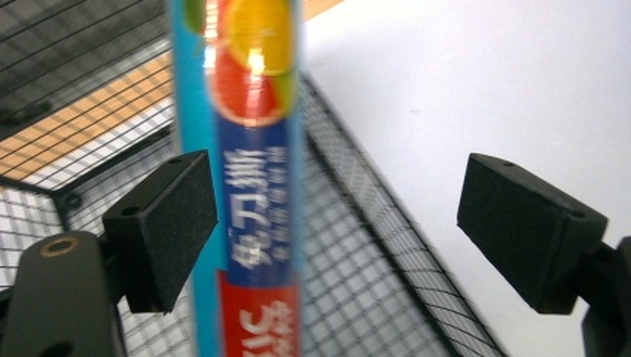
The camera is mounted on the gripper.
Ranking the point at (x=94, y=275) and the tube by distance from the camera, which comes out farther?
the tube
